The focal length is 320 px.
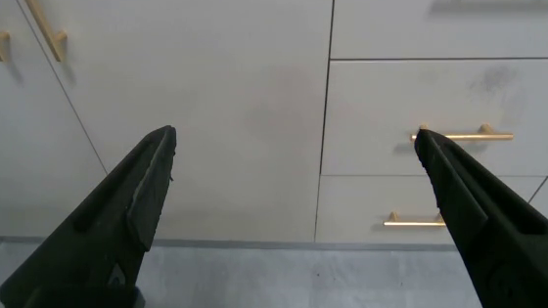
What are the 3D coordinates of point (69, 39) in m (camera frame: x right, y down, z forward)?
(-0.259, -0.146, 0.399)

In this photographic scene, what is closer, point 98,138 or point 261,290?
point 98,138

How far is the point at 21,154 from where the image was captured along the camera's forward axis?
539 millimetres

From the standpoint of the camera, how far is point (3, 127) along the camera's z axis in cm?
50.0

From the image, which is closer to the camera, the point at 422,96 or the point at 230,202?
the point at 422,96

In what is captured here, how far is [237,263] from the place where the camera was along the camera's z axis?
0.822 m

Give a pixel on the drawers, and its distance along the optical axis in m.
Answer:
(453, 107), 0.442 m

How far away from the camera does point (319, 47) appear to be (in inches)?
15.40

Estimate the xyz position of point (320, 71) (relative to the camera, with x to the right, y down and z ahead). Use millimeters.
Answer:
(61, -107, 412)

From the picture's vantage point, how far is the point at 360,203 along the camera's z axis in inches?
22.95

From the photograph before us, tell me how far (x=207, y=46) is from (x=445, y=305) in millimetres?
745

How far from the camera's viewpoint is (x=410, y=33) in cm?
37.6

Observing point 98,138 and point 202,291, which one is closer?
point 98,138

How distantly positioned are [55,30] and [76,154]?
218mm

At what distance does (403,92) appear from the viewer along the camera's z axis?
42.9cm

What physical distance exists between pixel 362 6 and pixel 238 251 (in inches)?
26.67

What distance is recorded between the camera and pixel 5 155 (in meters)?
0.542

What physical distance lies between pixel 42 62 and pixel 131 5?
0.531ft
